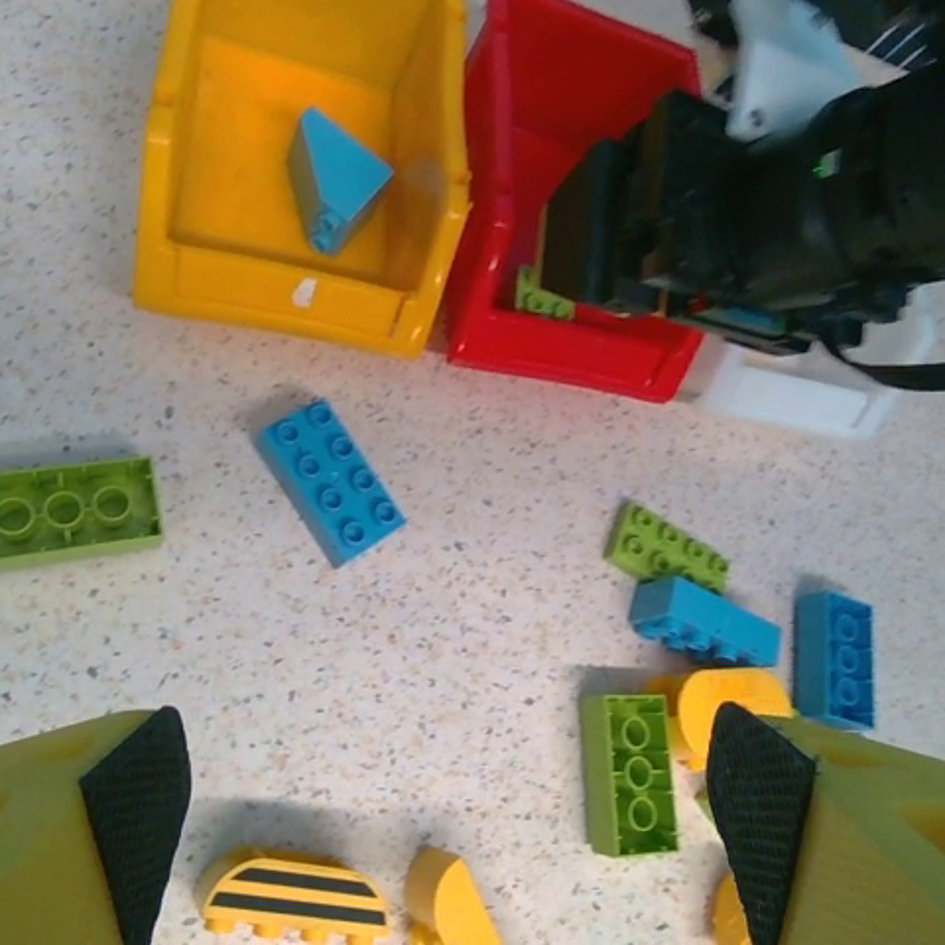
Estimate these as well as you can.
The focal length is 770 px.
### How far are the tips of the gripper jaws from the green brick located at x=54, y=512 (inches)?
8.9

### What is the separation between the fingertips and the blue brick located at x=308, y=447 (inches)?
9.1

